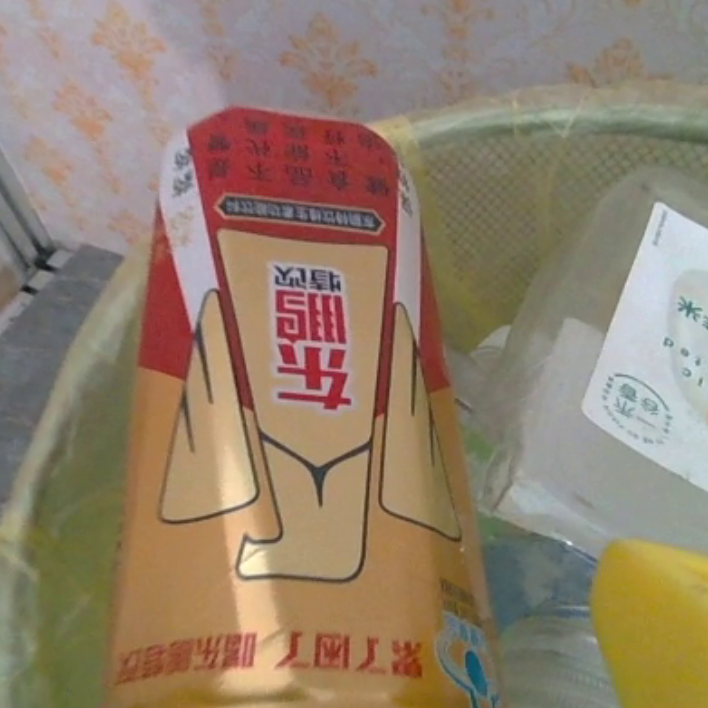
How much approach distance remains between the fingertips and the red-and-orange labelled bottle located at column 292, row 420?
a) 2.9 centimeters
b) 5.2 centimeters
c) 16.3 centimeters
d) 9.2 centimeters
a) 2.9 centimeters
